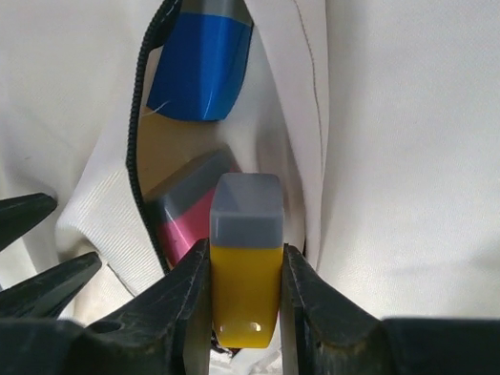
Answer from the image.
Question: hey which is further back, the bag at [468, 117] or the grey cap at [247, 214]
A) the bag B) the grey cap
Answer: A) the bag

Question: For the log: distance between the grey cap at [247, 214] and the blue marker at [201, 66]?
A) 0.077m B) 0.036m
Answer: A) 0.077m

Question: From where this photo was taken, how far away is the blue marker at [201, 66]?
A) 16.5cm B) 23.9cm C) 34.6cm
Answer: A) 16.5cm

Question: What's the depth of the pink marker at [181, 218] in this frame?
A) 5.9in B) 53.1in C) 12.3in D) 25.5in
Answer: A) 5.9in

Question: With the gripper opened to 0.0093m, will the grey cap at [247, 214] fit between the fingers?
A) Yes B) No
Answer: B) No

